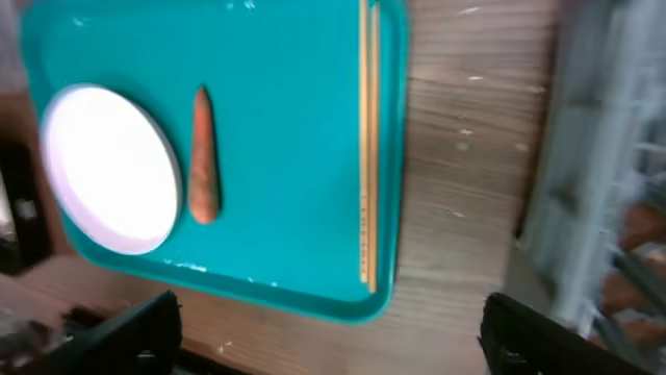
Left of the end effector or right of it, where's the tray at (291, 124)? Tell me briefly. Left, judging by the image.
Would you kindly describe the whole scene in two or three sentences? The camera looks down at a brown wooden surface with a teal, round-cornered tray on the left, which holds a white round dish, a tapered reddish-brown object and two thin wooden sticks lying side by side. On the right is a blurry grey rack-like or basket-like object, and some dark items are partly visible at the left edge. Two dark gripper fingers reach in at the bottom left and bottom right.
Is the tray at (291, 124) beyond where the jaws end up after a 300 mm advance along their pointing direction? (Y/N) N.
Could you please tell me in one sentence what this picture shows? A teal tray on a wooden surface holds a white round dish, a tapered reddish-brown object and a pair of thin wooden sticks that look like chopsticks, with dark gripper fingers at the bottom of the view.
